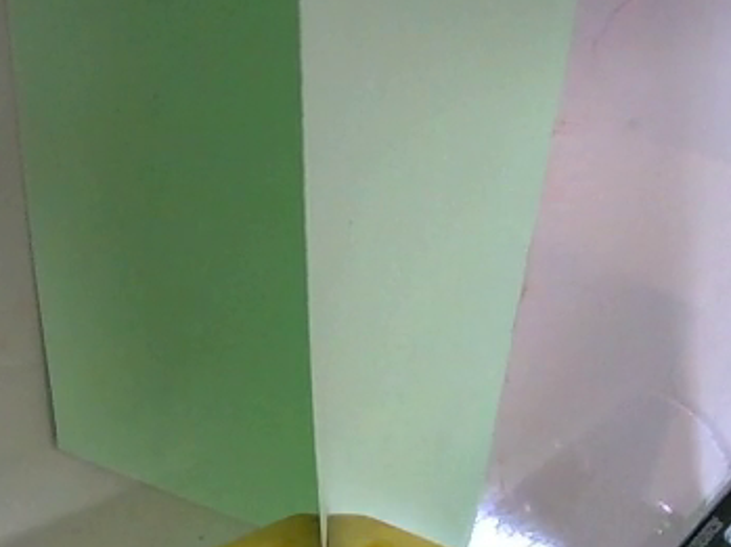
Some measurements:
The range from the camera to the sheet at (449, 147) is 5.3 inches.
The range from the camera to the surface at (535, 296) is 7.1 inches.
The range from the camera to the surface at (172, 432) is 3.6 inches.
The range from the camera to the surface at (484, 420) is 7.2 inches.
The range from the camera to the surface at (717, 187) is 9.5 inches.
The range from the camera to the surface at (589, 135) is 6.7 inches.
